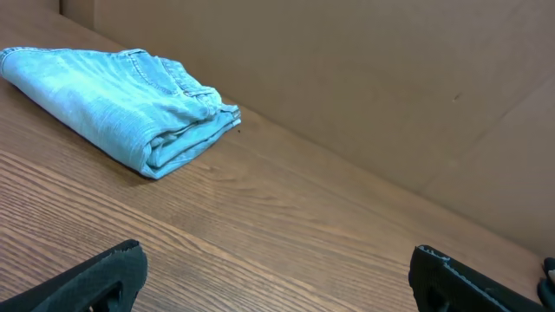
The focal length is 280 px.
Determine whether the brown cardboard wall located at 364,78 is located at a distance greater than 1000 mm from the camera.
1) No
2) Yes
1
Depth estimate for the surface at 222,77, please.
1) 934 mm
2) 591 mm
2
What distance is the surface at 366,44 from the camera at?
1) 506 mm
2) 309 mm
1
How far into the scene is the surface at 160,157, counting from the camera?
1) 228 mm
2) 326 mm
2
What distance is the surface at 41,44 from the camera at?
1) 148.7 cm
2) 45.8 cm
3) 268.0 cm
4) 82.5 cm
2
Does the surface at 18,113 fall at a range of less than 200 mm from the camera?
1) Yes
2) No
2
